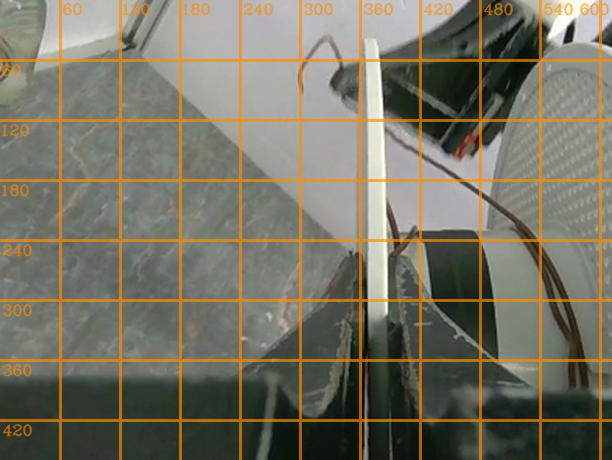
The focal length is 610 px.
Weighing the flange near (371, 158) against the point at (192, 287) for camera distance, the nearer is the flange near (371, 158).
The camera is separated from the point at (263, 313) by 698 millimetres.
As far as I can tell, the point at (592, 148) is 161 millimetres from the camera.
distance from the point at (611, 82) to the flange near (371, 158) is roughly 76 millimetres
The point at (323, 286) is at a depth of 775 millimetres.
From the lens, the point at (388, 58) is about 366 millimetres away.
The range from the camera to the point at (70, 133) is 705 millimetres.
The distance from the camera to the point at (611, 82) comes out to 150 millimetres.
